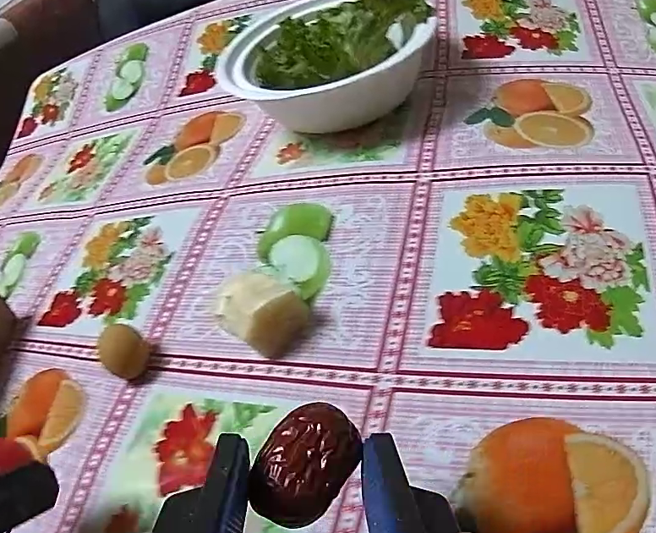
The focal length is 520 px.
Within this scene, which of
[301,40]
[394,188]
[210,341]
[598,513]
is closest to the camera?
[598,513]

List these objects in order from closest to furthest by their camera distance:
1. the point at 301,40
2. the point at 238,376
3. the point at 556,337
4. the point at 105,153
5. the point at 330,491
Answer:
the point at 330,491 → the point at 556,337 → the point at 238,376 → the point at 301,40 → the point at 105,153

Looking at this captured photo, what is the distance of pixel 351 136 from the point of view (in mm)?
322

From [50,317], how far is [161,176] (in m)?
0.132

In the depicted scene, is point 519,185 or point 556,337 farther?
point 519,185

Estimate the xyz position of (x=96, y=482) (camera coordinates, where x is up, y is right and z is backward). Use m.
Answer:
(-0.094, -0.102, -0.200)

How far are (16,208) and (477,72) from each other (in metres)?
0.410

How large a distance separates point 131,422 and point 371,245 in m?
0.141

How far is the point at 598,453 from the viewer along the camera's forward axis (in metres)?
0.150

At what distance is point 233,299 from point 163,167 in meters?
0.202

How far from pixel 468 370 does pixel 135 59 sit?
46.2cm

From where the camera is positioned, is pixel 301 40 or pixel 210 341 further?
pixel 301 40

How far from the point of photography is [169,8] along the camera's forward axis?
1.400 metres

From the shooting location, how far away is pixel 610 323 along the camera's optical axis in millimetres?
183

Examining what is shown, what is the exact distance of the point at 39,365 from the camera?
10.57 inches

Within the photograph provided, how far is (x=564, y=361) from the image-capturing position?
0.587 feet

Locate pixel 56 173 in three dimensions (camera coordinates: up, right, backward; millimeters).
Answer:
(93, -256, -444)

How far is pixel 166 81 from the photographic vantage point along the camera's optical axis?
0.455 m

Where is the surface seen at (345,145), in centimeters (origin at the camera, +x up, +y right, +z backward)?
(7.5, 1.1, -31.8)

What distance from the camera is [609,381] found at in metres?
0.167

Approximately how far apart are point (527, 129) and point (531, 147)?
20mm

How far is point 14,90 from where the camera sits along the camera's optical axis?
1.329 m

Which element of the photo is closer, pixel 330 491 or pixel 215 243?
pixel 330 491
